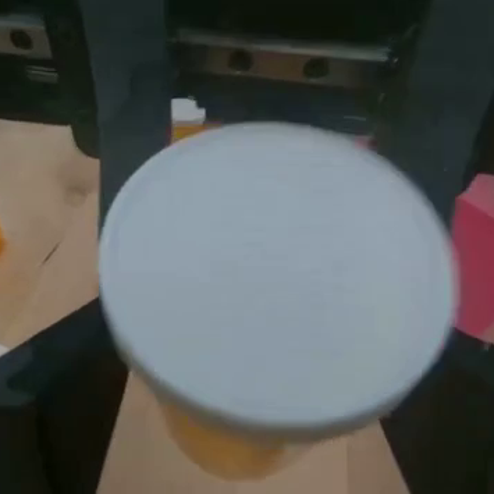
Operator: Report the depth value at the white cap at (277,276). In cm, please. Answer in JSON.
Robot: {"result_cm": 6.2}
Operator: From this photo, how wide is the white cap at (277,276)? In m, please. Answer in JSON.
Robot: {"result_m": 0.049}
